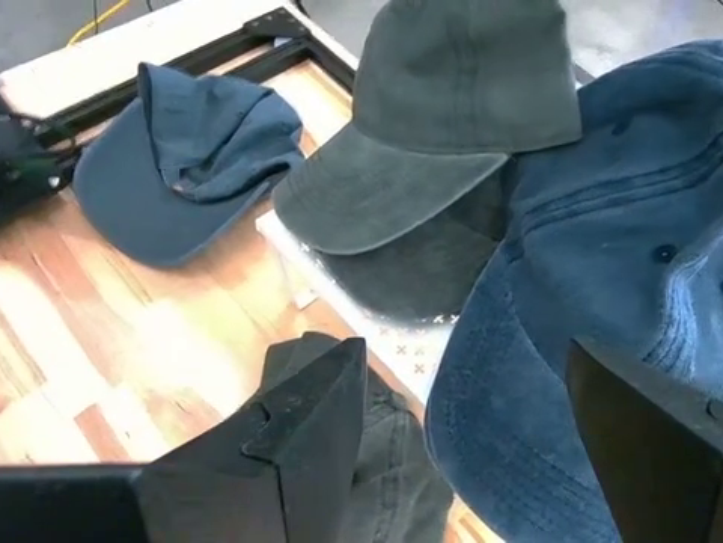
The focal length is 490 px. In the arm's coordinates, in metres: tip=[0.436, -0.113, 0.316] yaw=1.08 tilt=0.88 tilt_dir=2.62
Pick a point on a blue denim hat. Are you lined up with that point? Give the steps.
Blue denim hat: pixel (671, 258)
Where the gripper would land if lowered vertically: (440, 459)
Gap right in the picture ≈ 0.091 m
Gap up in the picture ≈ 0.065 m
Picture right, in the arm's axes = (cos(yaw), sin(yaw)) = (cos(1.08), sin(1.08)) = (0.471, 0.882)
Picture up, in the arm's axes = (-sin(yaw), cos(yaw)) = (-0.882, 0.471)
Move = gap right · picture right + gap up · picture up = 0.091 · (0.471, 0.882) + 0.065 · (-0.882, 0.471) = (-0.014, 0.111) m
Goal = tip + move = (0.436, -0.113) + (-0.014, 0.111) = (0.422, -0.002) m
Length of the move = √((-0.014)² + 0.111²) = 0.112 m
Lined up (within 0.02 m)? 0.112 ≥ 0.02, so no
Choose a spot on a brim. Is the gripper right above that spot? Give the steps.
Brim: pixel (366, 189)
Where the gripper would land if lowered vertically: (440, 459)
Gap right in the picture ≈ -0.042 m
Gap up in the picture ≈ 0.141 m
Picture right, in the arm's axes = (cos(yaw), sin(yaw)) = (cos(1.08), sin(1.08)) = (0.471, 0.882)
Picture up, in the arm's axes = (-sin(yaw), cos(yaw)) = (-0.882, 0.471)
Move = gap right · picture right + gap up · picture up = -0.042 · (0.471, 0.882) + 0.141 · (-0.882, 0.471) = (-0.144, 0.029) m
Goal = tip + move = (0.436, -0.113) + (-0.144, 0.029) = (0.292, -0.084) m
Length of the move = √((-0.144)² + 0.029²) = 0.147 m
Lined up (within 0.02 m)? 0.147 ≥ 0.02, so no
